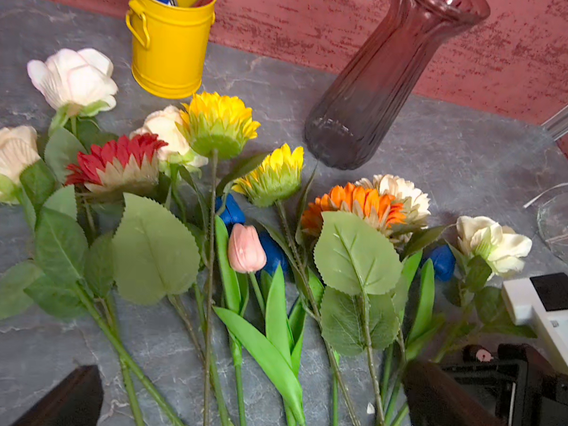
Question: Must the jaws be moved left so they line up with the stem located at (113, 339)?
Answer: yes

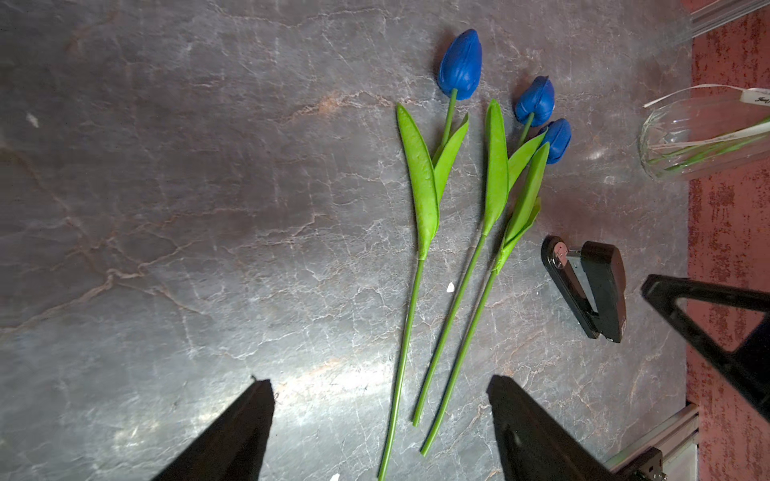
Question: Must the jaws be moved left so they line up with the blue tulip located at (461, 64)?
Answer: no

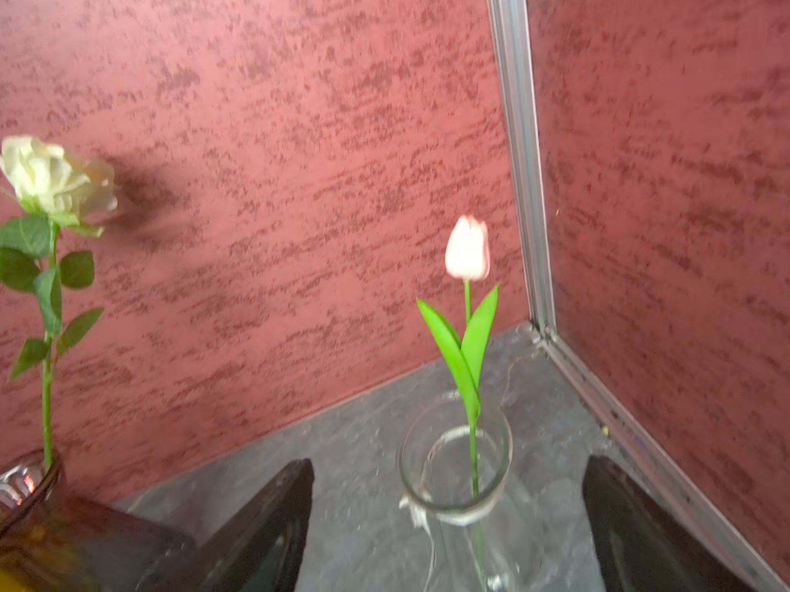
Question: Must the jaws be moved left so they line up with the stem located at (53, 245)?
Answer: yes

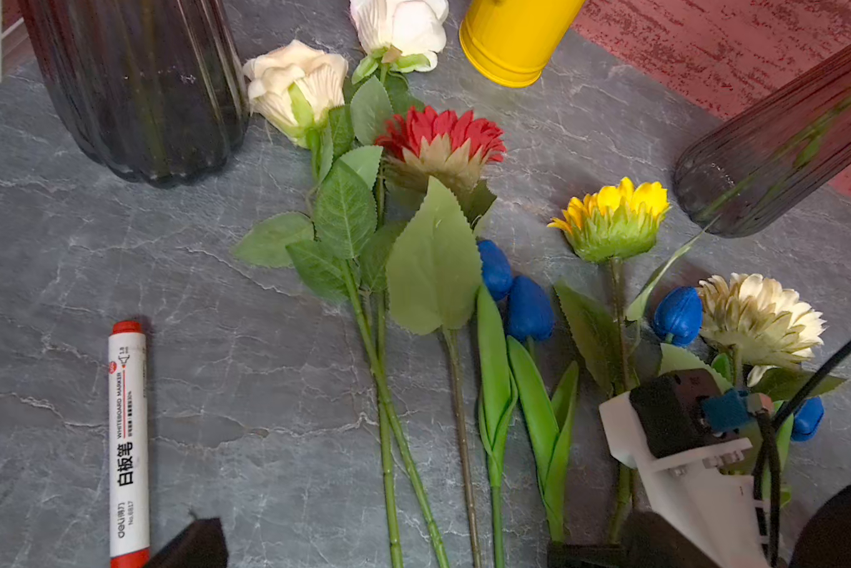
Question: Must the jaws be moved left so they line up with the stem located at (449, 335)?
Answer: no

